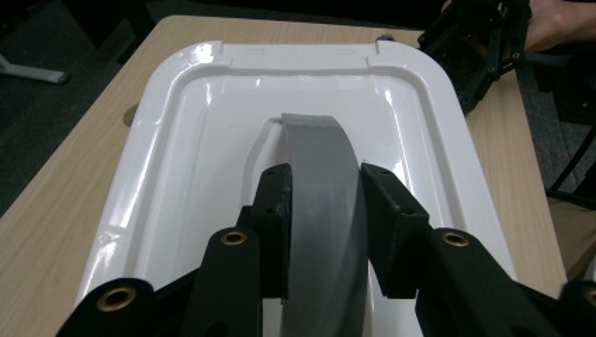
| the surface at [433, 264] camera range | 6.4 centimetres |
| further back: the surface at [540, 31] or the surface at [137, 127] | The surface at [540, 31] |
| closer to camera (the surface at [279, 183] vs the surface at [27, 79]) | The surface at [279, 183] |
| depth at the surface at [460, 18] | 33.3 centimetres |
